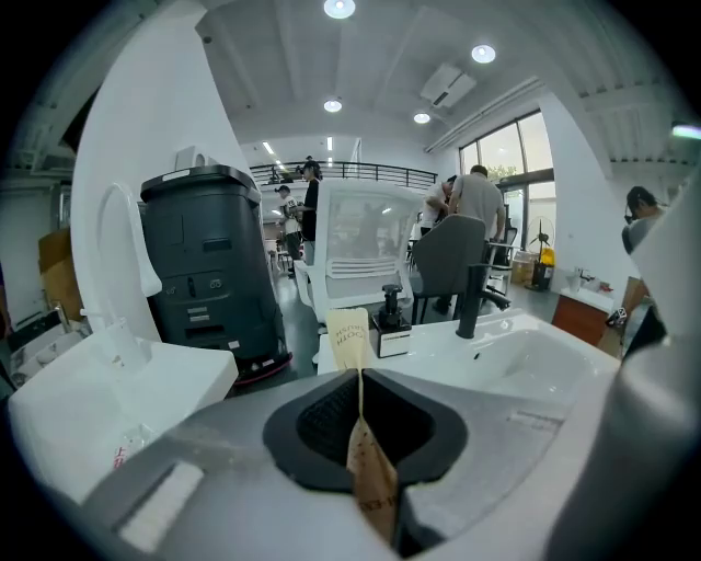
The estimated depth of pixel <461, 379> from the camera is 231 mm.
Of pixel <253, 304> and pixel <220, 296>, the more remote from the camera is pixel <253, 304>.
Measured point to point, pixel <461, 379> and pixel <253, 304> are 769 mm apart.
As far as I can tell, pixel <248, 288> is 645 mm from the camera.
As the crow flies, pixel <362, 288> to pixel <220, 296> is 598 mm.
The distance between the camera and pixel <312, 330> comes out to 1241 mm.
Along the camera's viewing axis, pixel <294, 151> is 4854 mm out.
